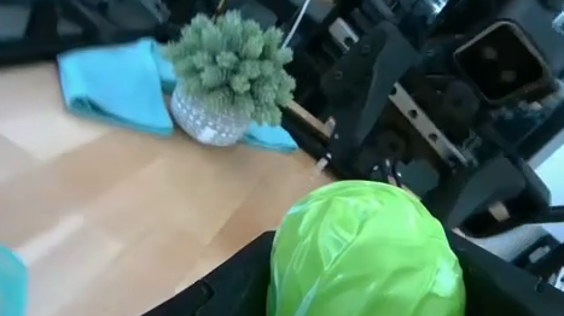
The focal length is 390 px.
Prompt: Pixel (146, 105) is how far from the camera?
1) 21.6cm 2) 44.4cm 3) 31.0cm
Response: 2

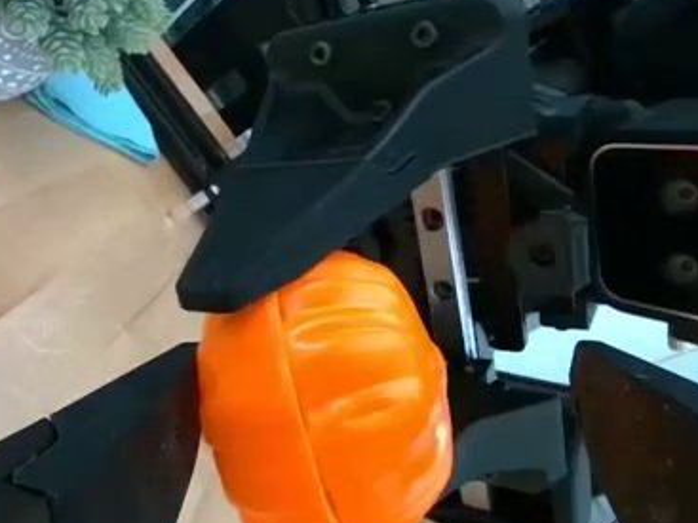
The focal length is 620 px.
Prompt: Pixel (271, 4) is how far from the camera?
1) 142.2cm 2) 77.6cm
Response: 2

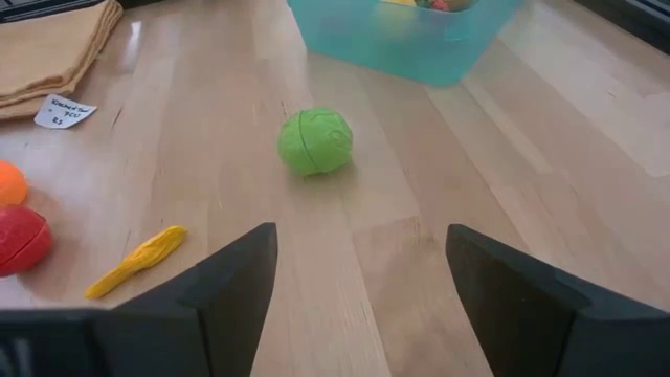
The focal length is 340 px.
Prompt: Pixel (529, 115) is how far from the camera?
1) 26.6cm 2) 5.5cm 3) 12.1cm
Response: 1

